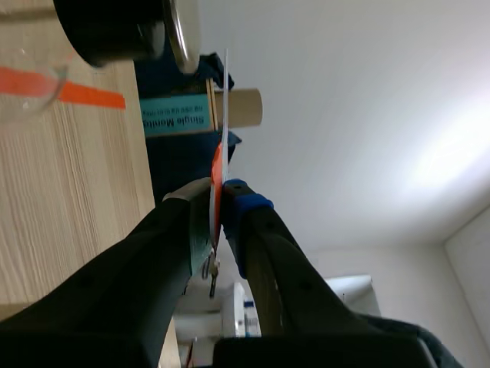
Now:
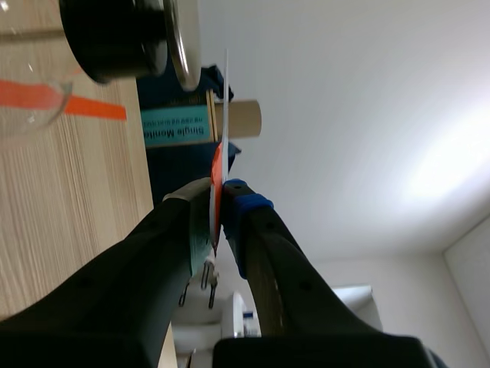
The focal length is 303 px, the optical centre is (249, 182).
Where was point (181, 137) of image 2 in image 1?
[181, 126]
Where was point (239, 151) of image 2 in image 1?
[240, 141]
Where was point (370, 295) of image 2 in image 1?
[369, 284]
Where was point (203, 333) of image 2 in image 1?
[204, 322]
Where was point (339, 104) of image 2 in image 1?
[341, 93]
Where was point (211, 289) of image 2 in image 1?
[212, 278]
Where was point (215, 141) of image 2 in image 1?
[215, 130]
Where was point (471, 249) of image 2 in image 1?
[470, 239]
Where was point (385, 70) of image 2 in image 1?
[388, 58]
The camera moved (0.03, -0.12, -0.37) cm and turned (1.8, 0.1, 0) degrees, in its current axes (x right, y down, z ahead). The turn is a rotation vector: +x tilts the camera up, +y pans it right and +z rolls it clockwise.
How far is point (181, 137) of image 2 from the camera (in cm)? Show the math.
In image 1: (181, 126)
Lens distortion: small
With the camera's turn undone = (181, 126) rotated by (-1.8, -0.1, 0) degrees = (181, 136)
Disparity in y = 136 - 137 = -1 px, too small to triangulate
Estimated depth ≈ 56.1 cm
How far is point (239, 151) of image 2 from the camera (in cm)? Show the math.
In image 1: (240, 141)
Lens distortion: small
With the camera's turn undone = (240, 141) rotated by (-1.8, -0.1, 0) degrees = (240, 151)
Disparity in x = 240 - 239 = 1 px, too small to triangulate
Estimated depth ≈ 74.7 cm
